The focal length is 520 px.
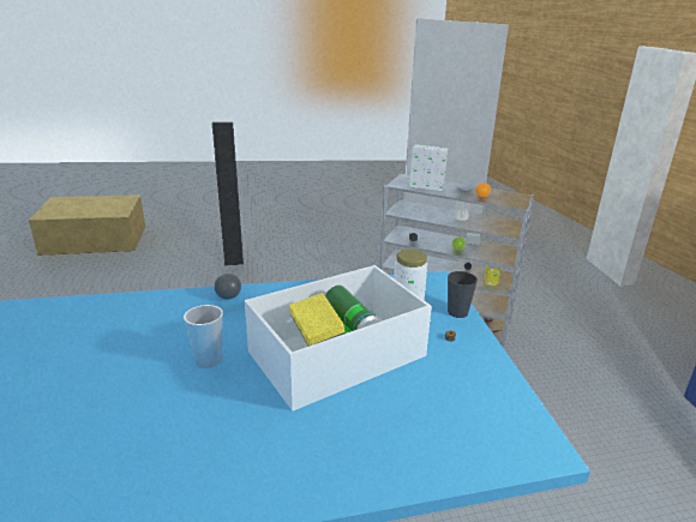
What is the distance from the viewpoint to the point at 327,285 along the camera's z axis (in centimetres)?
110.7

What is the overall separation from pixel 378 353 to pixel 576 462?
0.387m

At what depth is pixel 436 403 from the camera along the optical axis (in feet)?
3.080

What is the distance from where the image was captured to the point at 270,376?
0.988 metres

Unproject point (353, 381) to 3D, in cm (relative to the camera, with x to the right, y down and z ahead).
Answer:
(1.1, 22.5, 97.8)

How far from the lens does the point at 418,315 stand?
1.001m

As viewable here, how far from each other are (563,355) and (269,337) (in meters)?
2.117

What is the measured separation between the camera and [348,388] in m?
0.978

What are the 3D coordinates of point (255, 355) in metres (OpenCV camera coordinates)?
(-0.180, 0.186, 1.044)

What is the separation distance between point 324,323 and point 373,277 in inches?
9.49

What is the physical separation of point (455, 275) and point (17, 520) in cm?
88.0

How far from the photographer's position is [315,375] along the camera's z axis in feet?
3.015

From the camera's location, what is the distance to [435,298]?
4.175 feet

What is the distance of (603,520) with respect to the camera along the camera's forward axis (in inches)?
69.56

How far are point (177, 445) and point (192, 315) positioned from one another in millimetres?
252

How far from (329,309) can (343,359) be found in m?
0.105

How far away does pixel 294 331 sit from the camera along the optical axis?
43.79 inches

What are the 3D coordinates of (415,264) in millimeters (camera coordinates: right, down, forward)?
(146, 9, 1113)
